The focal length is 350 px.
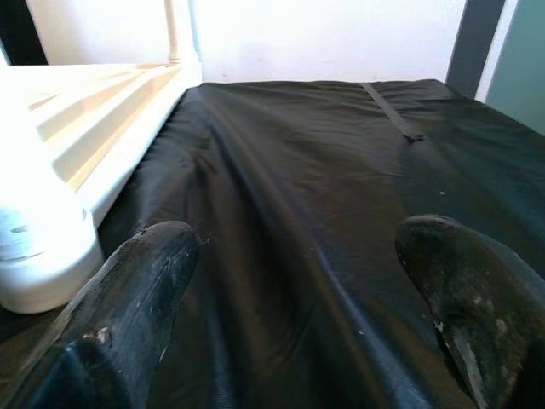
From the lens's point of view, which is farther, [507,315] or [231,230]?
[231,230]

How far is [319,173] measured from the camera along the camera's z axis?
30.9 centimetres

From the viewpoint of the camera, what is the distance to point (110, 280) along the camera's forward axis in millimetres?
66

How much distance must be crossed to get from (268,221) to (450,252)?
0.551 feet

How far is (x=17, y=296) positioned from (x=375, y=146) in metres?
0.326

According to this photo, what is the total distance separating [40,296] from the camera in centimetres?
16.0

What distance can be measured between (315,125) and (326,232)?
218mm

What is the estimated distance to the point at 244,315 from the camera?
6.47 inches

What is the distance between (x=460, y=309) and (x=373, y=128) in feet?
1.227

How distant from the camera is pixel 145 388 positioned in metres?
0.067

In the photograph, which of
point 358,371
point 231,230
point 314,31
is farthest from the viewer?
point 314,31

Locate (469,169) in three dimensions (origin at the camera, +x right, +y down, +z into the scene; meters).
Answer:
(0.186, -0.028, 0.324)

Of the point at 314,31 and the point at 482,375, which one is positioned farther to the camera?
the point at 314,31

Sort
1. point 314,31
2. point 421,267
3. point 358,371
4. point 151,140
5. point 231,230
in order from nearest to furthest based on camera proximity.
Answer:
point 421,267 < point 358,371 < point 231,230 < point 151,140 < point 314,31

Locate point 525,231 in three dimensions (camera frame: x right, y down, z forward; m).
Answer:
(0.172, 0.022, 0.233)

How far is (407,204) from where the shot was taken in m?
0.266

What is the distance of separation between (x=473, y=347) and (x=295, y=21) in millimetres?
613

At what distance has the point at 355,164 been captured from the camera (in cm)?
32.9

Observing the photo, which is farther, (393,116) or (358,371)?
(393,116)

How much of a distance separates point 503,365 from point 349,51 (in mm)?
618

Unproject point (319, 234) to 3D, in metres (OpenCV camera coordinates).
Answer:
(0.030, 0.023, 0.223)

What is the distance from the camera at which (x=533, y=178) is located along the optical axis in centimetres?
30.5

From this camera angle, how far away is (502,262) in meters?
0.066
